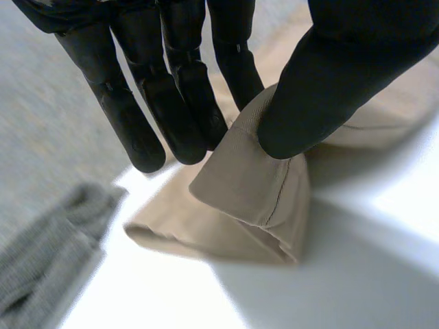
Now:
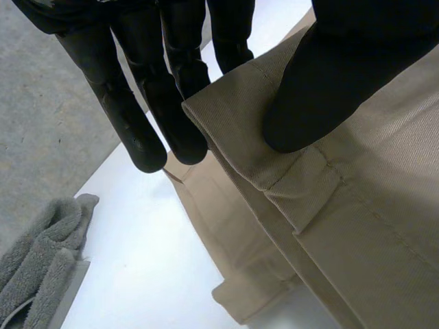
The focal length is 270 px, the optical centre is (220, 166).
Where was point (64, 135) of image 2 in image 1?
[104, 127]
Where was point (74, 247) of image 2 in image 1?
[92, 234]
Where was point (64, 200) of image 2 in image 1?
[90, 184]
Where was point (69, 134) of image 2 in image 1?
[108, 126]
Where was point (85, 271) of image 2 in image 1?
[100, 264]
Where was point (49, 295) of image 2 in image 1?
[56, 280]
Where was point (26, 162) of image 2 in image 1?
[63, 149]
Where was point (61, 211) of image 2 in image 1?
[86, 195]
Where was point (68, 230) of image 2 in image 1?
[89, 215]
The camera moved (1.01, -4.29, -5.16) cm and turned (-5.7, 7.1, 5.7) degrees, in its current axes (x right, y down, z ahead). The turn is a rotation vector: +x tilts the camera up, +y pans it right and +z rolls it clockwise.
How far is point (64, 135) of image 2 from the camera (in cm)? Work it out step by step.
Same point in image 1: (104, 127)
Lens distortion: small
Without the rotation = (104, 127) rotated by (5.7, -7.1, -5.7) degrees = (54, 110)
Shift in y = 110 - 135 = -25 px
Pixels from centre = 110 - 166 = -56 px
Depth = (focal length * move down - pixels from centre * move ahead) / shift = (270 * (-4.29) - (-56) * (-5.16)) / (-25) = (-1158.3 - 288.96) / (-25) = -1447.26 / (-25) = 57.9 cm
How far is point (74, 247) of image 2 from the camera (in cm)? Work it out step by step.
Same point in image 1: (92, 234)
Lens distortion: small
Without the rotation = (92, 234) rotated by (5.7, -7.1, -5.7) degrees = (59, 224)
Shift in y = 224 - 247 = -23 px
Pixels from centre = 224 - 166 = 58 px
Depth = (focal length * move down - pixels from centre * move ahead) / shift = (270 * (-4.29) - 58 * (-5.16)) / (-23) = (-1158.3 - (-299.28)) / (-23) = -859.02 / (-23) = 37.3 cm
